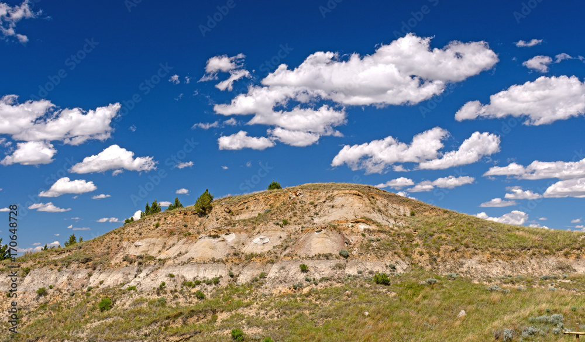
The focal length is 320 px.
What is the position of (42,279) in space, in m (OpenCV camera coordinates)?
(-32.66, 14.21, 42.00)

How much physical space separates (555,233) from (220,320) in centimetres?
4101

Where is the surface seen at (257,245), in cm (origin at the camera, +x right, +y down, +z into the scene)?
(-465, 976, 4225)

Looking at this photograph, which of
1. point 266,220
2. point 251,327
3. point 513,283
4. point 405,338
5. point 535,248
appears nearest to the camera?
point 405,338

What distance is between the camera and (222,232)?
1761 inches

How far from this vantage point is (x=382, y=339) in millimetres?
21266

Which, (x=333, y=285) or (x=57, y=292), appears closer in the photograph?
(x=333, y=285)

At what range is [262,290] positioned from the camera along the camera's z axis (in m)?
34.3

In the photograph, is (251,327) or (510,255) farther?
(510,255)

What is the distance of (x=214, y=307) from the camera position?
103 ft

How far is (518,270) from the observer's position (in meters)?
33.9

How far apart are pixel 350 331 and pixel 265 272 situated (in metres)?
16.7

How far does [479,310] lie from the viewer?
24000 millimetres

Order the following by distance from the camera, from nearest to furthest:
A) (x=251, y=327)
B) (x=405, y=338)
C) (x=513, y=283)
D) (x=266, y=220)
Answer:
(x=405, y=338)
(x=251, y=327)
(x=513, y=283)
(x=266, y=220)

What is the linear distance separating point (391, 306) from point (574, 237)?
2793 cm

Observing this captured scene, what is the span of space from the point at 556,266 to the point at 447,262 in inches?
419

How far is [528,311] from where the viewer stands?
22125 millimetres

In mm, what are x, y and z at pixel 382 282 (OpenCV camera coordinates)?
(8882, 10923, 31609)

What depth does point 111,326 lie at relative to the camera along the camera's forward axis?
99.2ft

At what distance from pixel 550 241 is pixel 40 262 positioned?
216ft

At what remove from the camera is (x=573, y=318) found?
20.8m

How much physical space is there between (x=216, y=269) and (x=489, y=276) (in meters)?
30.0

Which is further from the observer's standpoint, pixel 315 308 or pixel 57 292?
pixel 57 292
